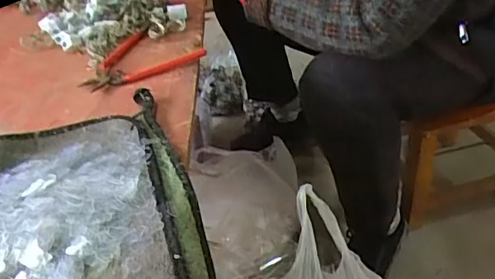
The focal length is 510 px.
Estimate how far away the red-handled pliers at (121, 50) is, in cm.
61.9
